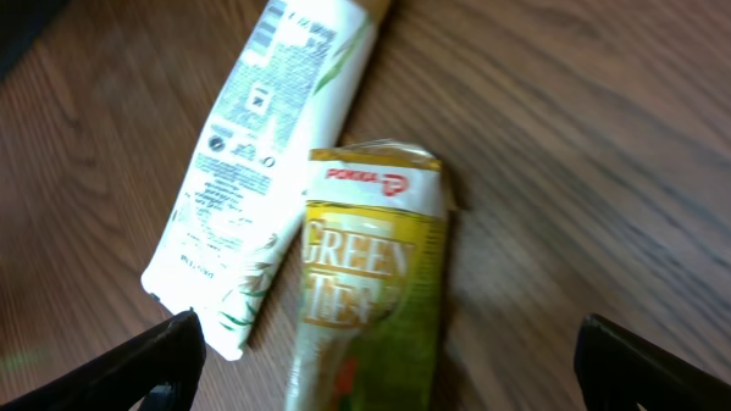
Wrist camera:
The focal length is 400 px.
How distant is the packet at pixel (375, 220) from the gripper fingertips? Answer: 54 millimetres
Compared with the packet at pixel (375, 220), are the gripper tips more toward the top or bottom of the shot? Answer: bottom
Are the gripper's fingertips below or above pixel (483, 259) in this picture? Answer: below
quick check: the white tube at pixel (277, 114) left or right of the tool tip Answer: left
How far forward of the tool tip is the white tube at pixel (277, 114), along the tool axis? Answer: 109 millimetres
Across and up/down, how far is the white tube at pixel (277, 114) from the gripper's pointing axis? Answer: left by 51 millimetres; up by 27 millimetres
